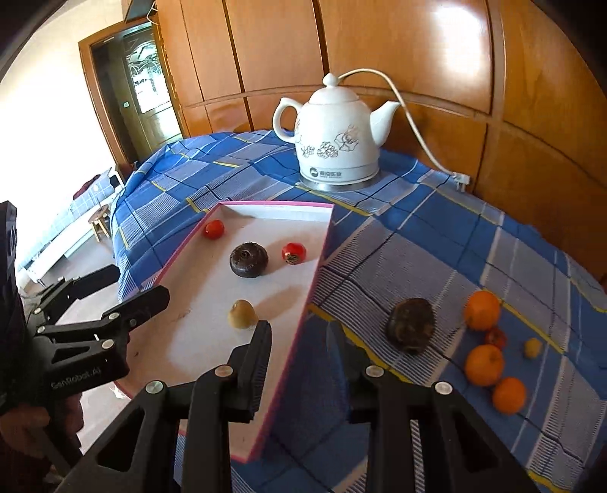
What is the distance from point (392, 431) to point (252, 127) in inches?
36.41

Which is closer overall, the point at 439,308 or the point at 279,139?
the point at 439,308

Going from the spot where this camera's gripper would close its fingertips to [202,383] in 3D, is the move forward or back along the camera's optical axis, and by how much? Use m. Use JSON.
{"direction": "back", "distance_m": 0.061}

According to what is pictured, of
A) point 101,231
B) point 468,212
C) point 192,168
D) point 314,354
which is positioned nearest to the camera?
point 314,354

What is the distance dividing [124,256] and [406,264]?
44.7 centimetres

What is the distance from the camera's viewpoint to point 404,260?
25.7 cm

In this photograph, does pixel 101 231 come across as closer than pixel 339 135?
No

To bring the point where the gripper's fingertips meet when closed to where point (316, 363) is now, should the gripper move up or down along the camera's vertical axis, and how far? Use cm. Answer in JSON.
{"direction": "down", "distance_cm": 5.0}

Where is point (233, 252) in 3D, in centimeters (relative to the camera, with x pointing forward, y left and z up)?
(26.5, 7.5, 1.4)

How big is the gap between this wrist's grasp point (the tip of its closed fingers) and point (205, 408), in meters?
0.08

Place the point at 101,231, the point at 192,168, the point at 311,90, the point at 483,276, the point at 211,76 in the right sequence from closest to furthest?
the point at 483,276, the point at 311,90, the point at 192,168, the point at 211,76, the point at 101,231

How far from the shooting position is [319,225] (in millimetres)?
311

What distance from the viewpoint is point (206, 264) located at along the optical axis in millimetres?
295

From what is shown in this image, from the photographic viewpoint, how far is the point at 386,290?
0.765 ft

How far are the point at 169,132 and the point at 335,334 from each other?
4591 millimetres

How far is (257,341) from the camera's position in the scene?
98 millimetres

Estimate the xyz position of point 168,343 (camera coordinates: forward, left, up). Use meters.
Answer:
(0.218, 0.144, -0.088)

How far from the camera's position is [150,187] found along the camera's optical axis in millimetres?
575

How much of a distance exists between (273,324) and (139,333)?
0.546 feet

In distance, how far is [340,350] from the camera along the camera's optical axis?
0.305ft

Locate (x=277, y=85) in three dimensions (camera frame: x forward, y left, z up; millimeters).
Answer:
(539, 61, 529)

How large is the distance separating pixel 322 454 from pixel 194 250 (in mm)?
292

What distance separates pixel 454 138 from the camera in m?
0.32

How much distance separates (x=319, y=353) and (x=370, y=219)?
0.19 metres

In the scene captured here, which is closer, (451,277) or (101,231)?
(451,277)

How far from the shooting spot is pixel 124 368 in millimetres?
82

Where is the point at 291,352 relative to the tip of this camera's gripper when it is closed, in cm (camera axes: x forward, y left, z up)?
(4.7, 0.7, -3.3)
